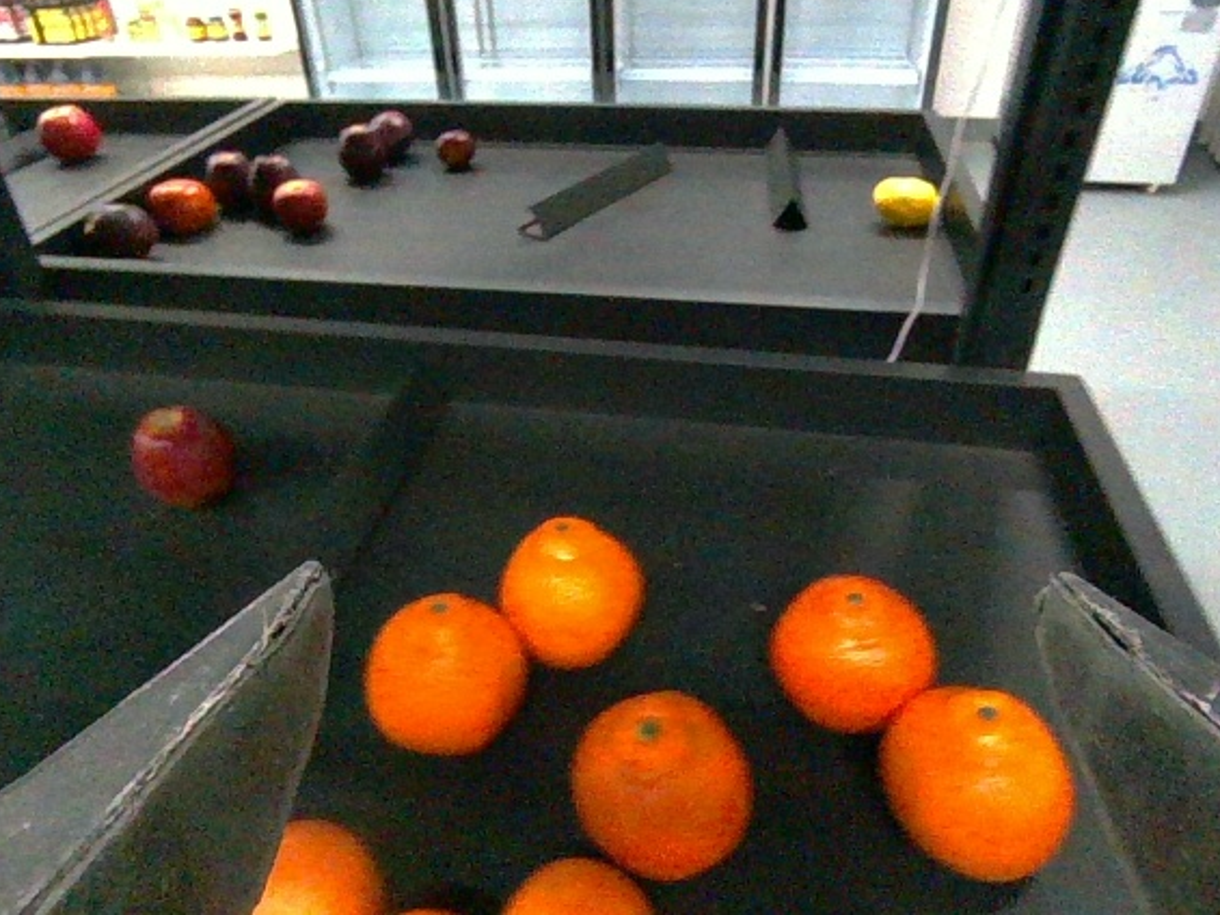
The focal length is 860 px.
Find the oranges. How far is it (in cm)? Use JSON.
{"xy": [661, 782], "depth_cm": 41.7}
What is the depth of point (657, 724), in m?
0.441
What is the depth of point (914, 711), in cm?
45.9
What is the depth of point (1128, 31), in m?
0.611
